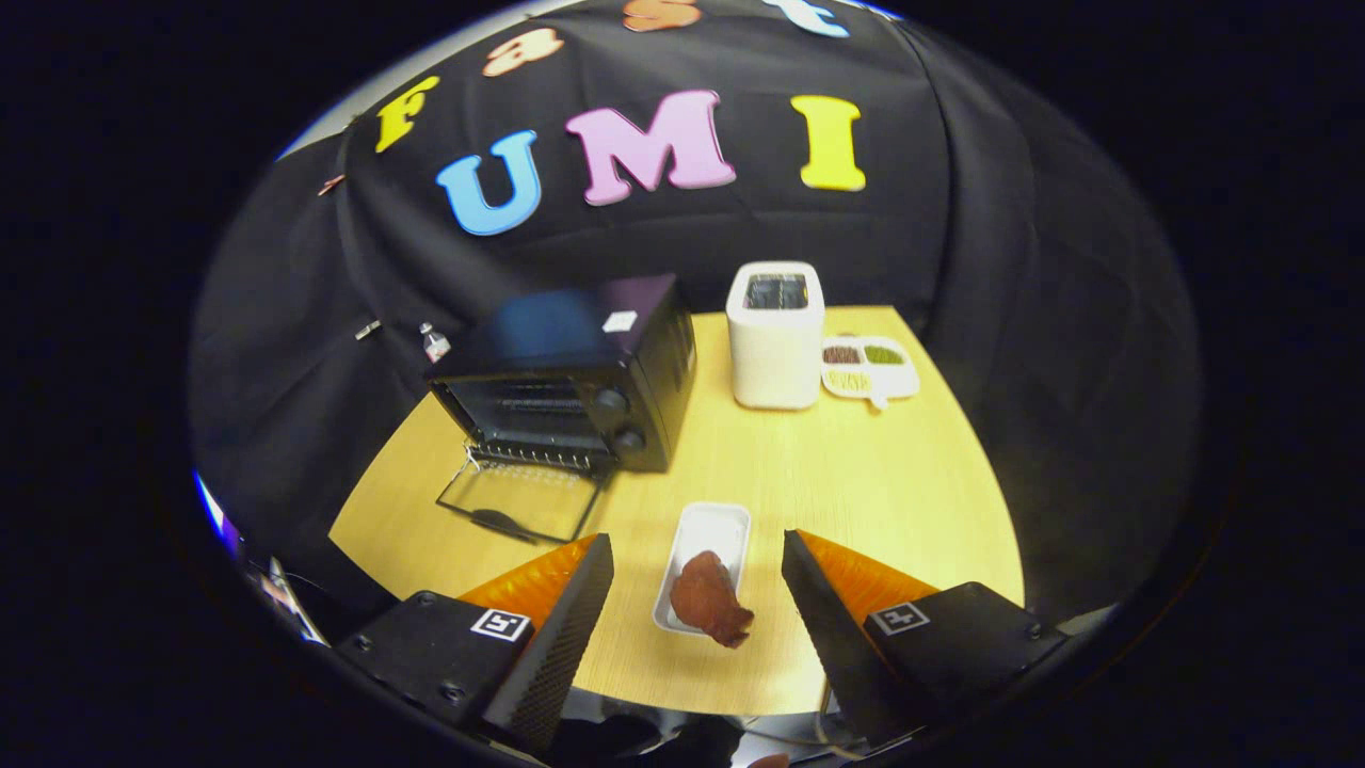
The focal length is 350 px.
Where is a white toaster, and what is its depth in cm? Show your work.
Pixel: (775, 333)
Endpoints: (729, 336), (824, 336)
Size in the image = 824 - 729 = 95 px
True size ~ 11.8 cm
Distance = focal length * true size / size in the image = 350 * 11.8 / 95 = 43.5 cm
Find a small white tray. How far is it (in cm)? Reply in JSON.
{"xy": [712, 530], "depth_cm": 34.1}
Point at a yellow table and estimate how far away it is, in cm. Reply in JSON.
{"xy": [853, 480], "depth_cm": 36.3}
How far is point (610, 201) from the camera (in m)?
0.691
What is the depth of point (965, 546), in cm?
25.0
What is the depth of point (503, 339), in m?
0.404
